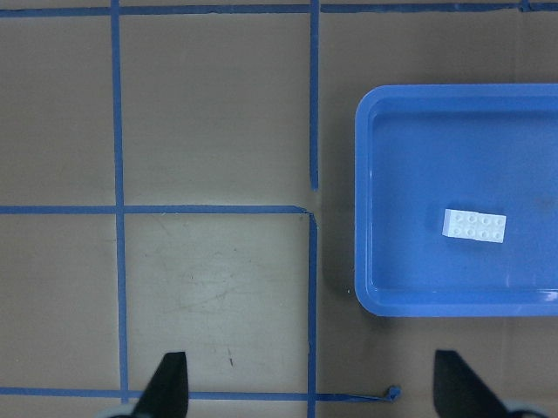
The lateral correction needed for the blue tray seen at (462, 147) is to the right.
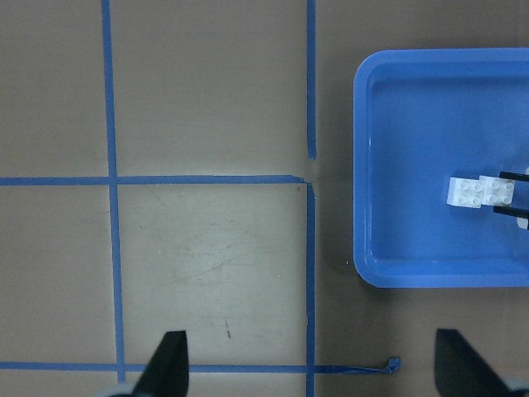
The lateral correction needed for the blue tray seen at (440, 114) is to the right.
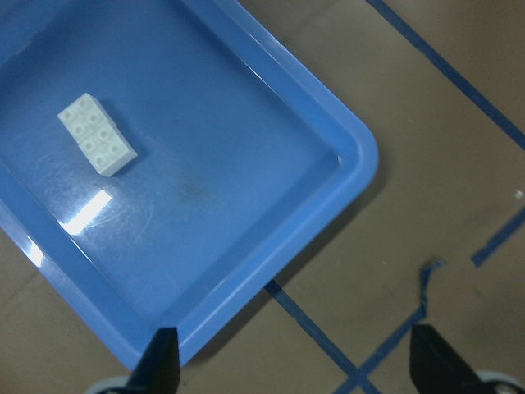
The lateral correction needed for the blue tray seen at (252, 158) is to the left.
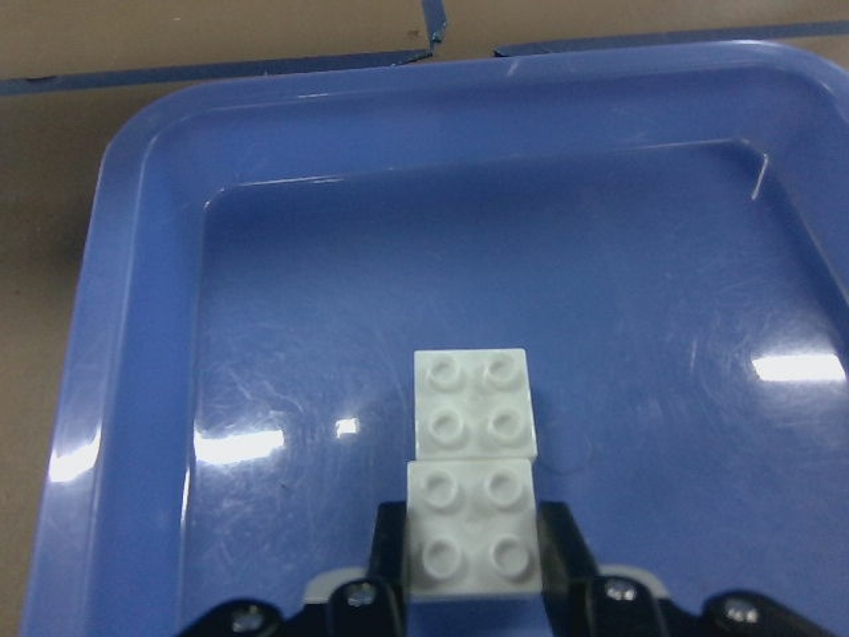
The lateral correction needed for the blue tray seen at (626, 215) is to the right.
